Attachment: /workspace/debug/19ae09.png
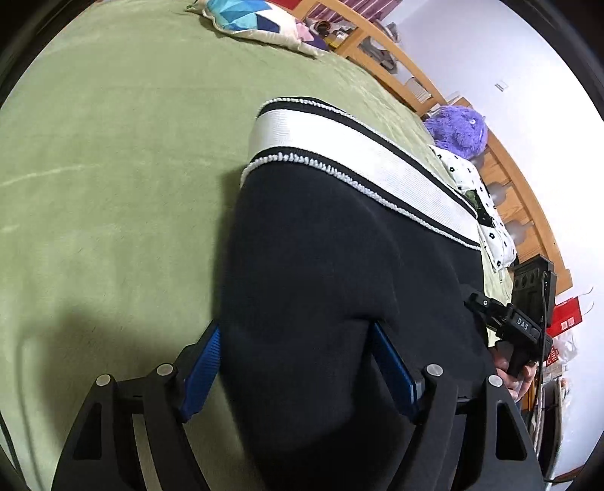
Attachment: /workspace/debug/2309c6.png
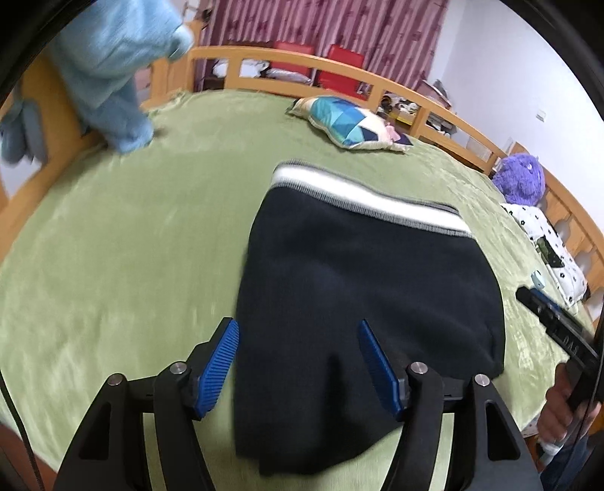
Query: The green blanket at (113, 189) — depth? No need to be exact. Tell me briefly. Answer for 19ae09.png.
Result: 99 mm or so.
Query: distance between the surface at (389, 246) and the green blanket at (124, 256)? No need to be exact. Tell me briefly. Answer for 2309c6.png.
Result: Close to 306 mm.
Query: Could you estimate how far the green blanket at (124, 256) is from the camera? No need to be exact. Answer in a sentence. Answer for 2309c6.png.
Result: That's 217 mm.
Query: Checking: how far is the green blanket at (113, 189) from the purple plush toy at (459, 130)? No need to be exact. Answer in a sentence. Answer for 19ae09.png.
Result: I'd say 1455 mm.
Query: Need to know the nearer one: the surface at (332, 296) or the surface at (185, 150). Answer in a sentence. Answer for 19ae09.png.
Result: Pretty sure it's the surface at (332, 296).
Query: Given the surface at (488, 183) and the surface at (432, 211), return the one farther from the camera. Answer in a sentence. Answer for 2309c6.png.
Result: The surface at (488, 183) lies farther out.
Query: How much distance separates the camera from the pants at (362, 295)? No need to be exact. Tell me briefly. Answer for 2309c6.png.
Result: 209 mm or so.
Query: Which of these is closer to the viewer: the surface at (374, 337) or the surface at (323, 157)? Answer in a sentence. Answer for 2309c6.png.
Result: The surface at (374, 337) is closest.
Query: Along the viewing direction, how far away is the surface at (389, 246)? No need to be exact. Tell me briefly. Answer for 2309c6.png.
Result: About 245 mm from the camera.
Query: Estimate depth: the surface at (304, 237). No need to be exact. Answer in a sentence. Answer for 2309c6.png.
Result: It's roughly 227 mm from the lens.
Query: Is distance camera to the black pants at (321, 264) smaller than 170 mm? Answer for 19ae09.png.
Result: Yes.
